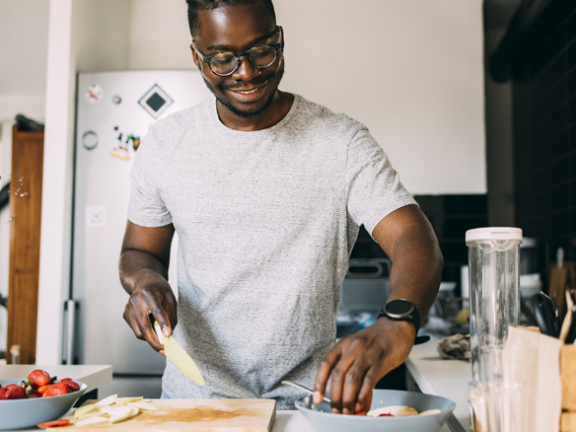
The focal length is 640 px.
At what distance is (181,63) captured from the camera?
11.6ft

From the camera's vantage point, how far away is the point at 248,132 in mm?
1319

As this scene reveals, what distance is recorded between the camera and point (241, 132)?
132cm

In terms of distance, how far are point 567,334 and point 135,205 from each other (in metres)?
0.92

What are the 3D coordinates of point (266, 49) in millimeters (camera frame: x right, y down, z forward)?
(-38, -302, 1173)

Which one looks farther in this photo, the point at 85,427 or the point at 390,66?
the point at 390,66

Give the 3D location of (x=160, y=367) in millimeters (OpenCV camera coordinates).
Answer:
(-545, 647, 2777)

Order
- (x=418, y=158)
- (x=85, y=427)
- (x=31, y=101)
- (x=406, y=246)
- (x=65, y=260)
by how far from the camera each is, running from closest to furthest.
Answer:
(x=85, y=427), (x=406, y=246), (x=65, y=260), (x=418, y=158), (x=31, y=101)

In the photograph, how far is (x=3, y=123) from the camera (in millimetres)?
5816

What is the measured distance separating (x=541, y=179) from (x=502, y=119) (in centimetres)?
52

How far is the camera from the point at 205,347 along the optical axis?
4.23 feet

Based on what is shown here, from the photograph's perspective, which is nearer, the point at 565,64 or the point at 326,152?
the point at 326,152

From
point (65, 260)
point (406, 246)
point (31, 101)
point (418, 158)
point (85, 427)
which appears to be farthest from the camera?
point (31, 101)

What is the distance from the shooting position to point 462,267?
11.0ft

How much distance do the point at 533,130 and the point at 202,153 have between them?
2.76 metres

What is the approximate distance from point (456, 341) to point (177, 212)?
1253mm

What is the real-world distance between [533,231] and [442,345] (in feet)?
5.47

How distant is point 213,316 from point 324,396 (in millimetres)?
470

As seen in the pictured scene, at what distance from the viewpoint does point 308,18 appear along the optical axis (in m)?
3.55

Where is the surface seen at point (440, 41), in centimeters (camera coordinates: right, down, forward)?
(83, -95, 349)

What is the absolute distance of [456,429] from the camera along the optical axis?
103 cm

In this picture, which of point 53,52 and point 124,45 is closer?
point 53,52

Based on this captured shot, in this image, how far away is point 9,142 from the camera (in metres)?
5.84
